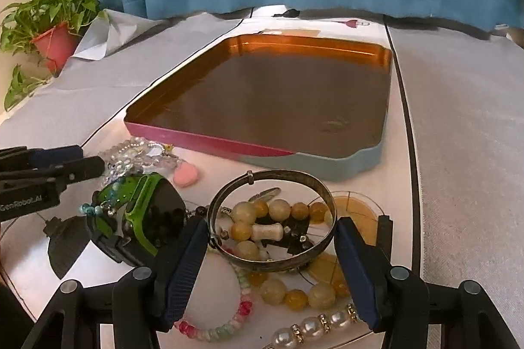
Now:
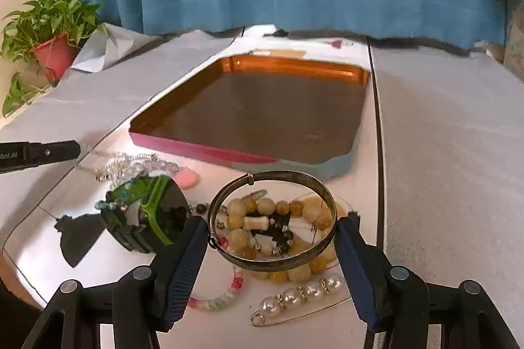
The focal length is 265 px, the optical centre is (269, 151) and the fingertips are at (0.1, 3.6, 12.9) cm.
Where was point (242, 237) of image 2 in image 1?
[251, 250]
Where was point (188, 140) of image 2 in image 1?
[189, 129]
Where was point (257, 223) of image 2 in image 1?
[269, 231]
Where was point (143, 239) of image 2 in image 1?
[129, 253]
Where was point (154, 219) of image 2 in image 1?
[140, 230]
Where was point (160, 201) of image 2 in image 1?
[149, 206]
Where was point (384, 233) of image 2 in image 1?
[421, 244]
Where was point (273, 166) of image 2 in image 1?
[289, 160]
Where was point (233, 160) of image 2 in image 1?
[242, 153]
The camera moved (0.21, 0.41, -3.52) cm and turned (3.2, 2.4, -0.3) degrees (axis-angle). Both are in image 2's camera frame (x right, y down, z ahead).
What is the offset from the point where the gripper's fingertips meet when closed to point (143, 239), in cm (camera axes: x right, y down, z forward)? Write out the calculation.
In image 1: (129, 253)
Lens distortion: too large to triangulate
Depth ≈ 14.4 cm
Right of the camera ≈ -7.8 cm
Down from the camera ≈ 5.5 cm
Offset = (right, down, depth) - fingertips = (-7.8, 5.5, 14.4) - (0.1, 3.6, 12.9) = (-7.9, 1.9, 1.5) cm
Between the fingers? no
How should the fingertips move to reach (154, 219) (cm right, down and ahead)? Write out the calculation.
In image 1: (140, 230)
Lens distortion: noticeable, but triangulation still works here
With the camera's turn undone = (140, 230) rotated by (-3.2, -2.4, 0.3) degrees = (123, 248)
Disparity in x = 123 - 154 = -31 px
Pixels from centre = 123 - 269 = -146 px
Depth = (focal length * move right - pixels from centre * move ahead) / disparity = (265 * 0.21 - (-146) * (-3.52)) / (-31) = (55.65 - 513.92) / (-31) = -458.27 / (-31) = 14.8 cm
Right of the camera ≈ -7.1 cm
Down from the camera ≈ 4.2 cm
Offset = (right, down, depth) - fingertips = (-7.1, 4.2, 14.8) - (0.1, 3.6, 12.9) = (-7.2, 0.6, 1.9) cm
Between the fingers? no
